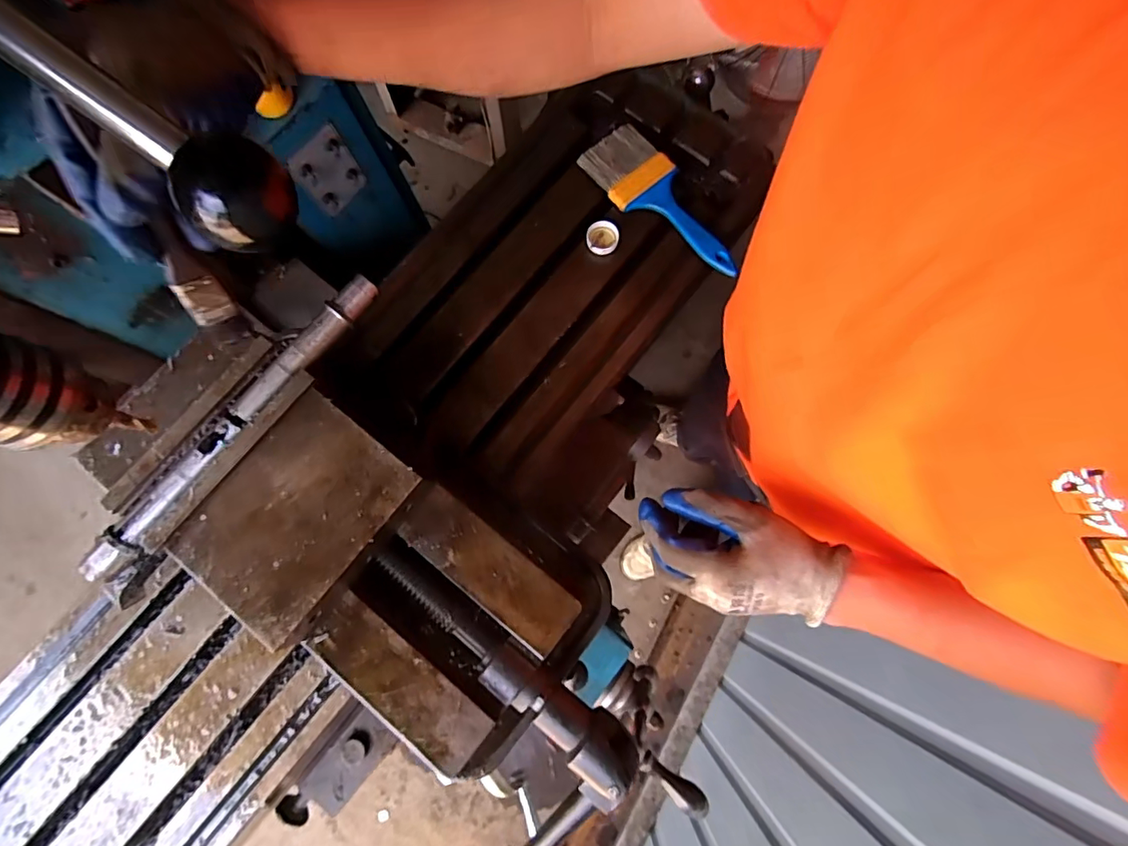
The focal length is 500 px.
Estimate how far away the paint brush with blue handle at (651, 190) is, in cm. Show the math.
Edge pixels: (599, 140), (736, 276)
Physical size ≈ 19.9 cm
Size in the image = √((736 − 599)² + (276 − 140)²) = 193 px
Depth = focal length × physical size ÷ size in the image = 500 × 19.9 ÷ 193 = 51.6 cm
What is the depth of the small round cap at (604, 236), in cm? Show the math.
Edge pixels: (602, 219), (602, 256)
Physical size ≈ 3.8 cm
Size in the image = 256 − 219 = 37 px
Depth = focal length × physical size ÷ size in the image = 500 × 3.8 ÷ 37 = 51.4 cm
